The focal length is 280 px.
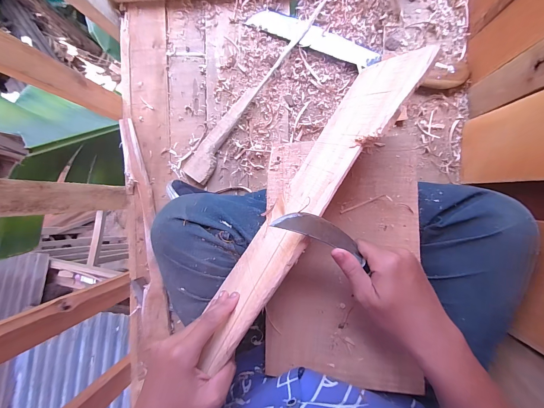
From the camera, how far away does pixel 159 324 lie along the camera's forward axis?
0.608 meters

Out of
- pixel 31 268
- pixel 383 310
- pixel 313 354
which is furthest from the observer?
pixel 31 268

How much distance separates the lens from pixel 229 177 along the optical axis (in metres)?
0.599

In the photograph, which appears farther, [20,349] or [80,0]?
[80,0]

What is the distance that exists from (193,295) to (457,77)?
0.582 m

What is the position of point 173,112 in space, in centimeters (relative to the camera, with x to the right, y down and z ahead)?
(-21.6, -20.0, 60.5)

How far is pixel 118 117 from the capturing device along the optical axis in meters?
0.592

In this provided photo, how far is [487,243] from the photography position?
0.334m

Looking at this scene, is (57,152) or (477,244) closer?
(477,244)

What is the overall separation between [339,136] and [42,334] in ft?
1.728

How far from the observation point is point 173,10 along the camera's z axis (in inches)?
23.07

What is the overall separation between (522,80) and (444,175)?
18.9cm

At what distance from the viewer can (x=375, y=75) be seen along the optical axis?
0.320m

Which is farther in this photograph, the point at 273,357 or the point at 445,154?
the point at 445,154

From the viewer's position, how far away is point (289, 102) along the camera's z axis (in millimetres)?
571

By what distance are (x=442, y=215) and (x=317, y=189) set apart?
0.189 meters

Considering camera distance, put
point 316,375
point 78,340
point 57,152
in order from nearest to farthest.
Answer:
point 316,375 → point 57,152 → point 78,340

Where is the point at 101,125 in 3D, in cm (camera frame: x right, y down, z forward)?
(-64.2, -29.7, 104.2)

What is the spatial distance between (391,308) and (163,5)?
700 mm

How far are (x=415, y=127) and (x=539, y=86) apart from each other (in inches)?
7.48

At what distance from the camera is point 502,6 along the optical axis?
16.65 inches

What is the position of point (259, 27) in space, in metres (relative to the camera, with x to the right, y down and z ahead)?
(-0.026, -0.362, 0.566)

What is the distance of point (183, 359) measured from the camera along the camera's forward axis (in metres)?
0.266
